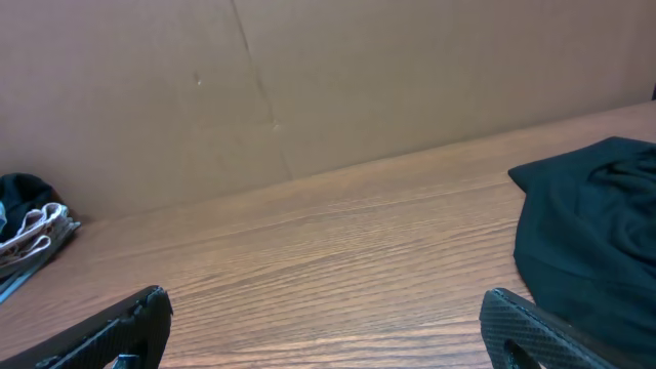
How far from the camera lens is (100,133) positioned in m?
0.611

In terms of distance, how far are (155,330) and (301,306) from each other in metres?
0.278

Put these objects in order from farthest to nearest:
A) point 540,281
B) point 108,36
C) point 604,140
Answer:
point 108,36, point 604,140, point 540,281

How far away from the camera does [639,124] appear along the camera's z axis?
1.623 ft

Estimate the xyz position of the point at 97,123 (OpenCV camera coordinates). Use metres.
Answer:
(-0.413, -0.109, 0.600)

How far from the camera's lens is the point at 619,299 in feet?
0.832

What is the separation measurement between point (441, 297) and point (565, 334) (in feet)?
0.879

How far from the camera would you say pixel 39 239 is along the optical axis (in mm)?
584

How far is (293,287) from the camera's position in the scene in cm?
37.9

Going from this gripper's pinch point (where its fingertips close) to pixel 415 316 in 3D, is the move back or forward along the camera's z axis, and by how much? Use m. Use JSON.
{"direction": "forward", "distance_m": 0.207}

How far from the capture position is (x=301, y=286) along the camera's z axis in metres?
0.377

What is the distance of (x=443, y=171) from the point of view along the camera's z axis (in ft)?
1.720

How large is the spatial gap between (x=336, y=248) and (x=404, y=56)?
1.086 feet

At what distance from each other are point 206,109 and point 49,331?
38.6cm

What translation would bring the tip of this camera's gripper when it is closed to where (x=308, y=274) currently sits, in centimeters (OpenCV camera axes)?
(-2.0, 7.3, 29.8)

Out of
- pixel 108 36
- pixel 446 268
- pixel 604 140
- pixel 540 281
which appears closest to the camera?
pixel 540 281

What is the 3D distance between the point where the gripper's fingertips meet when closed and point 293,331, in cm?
25.5

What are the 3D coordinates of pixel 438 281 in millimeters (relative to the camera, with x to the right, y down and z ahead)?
(113, 98, 332)

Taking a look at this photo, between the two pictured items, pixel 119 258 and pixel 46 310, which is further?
pixel 119 258

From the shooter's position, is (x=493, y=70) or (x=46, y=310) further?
(x=493, y=70)

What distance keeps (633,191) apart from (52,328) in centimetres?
70.7

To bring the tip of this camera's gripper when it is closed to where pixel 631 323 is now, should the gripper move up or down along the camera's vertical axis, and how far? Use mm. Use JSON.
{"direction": "down", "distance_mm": 66}

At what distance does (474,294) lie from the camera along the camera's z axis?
0.306 meters

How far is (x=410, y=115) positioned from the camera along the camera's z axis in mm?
587

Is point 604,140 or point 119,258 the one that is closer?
point 604,140

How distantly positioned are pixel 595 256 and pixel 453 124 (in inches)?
13.79

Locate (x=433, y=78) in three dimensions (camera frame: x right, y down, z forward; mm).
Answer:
(181, -176, 555)
